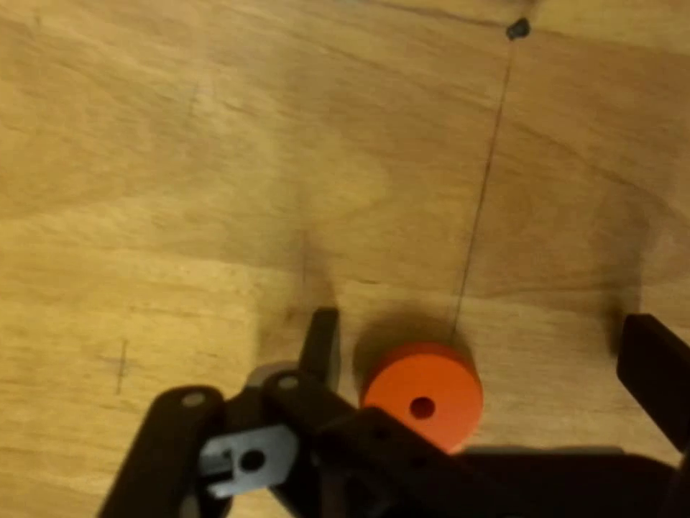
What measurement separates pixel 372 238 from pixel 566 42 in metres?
0.074

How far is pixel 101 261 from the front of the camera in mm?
156

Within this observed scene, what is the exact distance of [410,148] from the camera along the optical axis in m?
0.144

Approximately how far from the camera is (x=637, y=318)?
0.480 feet

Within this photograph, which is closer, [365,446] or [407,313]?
[365,446]

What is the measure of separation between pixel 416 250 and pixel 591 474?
0.078m

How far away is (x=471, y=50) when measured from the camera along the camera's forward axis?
0.449 ft

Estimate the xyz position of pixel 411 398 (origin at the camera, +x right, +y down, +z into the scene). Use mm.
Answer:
(19, 40, 149)

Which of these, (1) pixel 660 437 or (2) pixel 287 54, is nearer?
(2) pixel 287 54

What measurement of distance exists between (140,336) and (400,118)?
0.099 meters

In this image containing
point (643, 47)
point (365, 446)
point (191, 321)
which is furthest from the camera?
point (191, 321)

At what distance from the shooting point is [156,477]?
0.291 ft

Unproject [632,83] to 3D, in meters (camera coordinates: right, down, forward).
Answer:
(0.078, -0.047, 0.137)

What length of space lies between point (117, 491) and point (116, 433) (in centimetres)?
9.2

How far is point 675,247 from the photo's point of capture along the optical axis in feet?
0.486

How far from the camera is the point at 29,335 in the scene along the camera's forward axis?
0.162m

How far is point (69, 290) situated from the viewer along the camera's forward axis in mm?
158

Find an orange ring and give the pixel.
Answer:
(435, 391)
